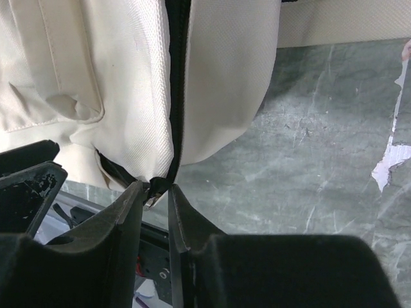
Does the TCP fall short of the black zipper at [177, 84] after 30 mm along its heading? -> nope
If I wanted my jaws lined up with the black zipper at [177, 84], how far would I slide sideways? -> 11 mm to the right
